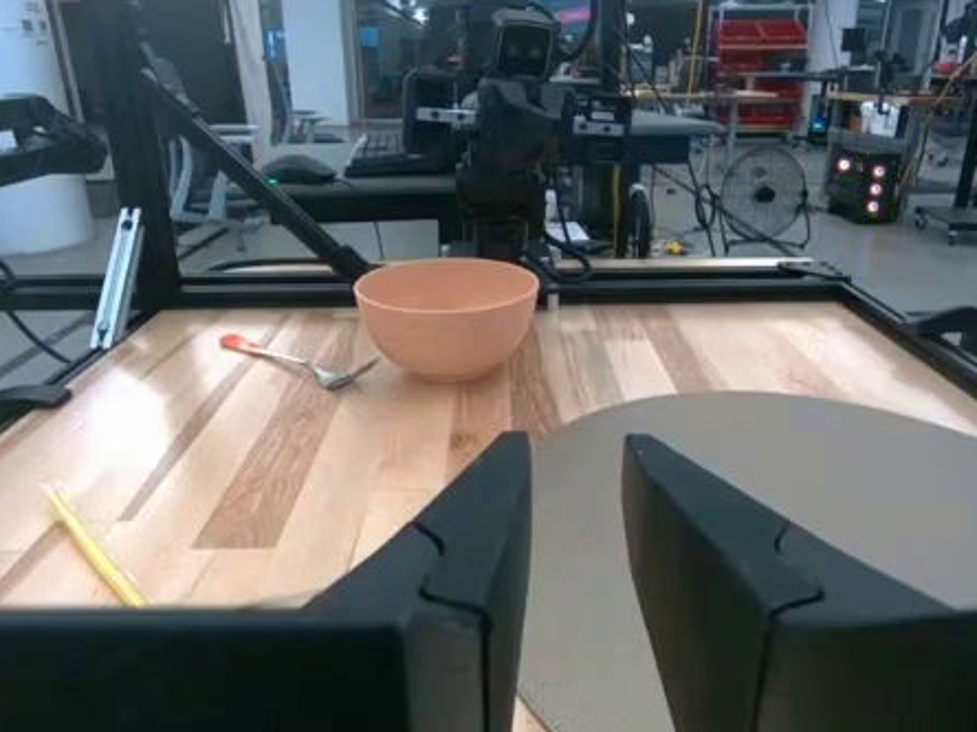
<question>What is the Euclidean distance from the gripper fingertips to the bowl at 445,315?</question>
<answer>About 41.8 cm</answer>
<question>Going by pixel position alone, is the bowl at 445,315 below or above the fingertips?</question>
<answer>Above</answer>
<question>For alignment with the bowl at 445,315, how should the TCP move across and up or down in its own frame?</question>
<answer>Left 5.8 cm, down 11.0 cm</answer>
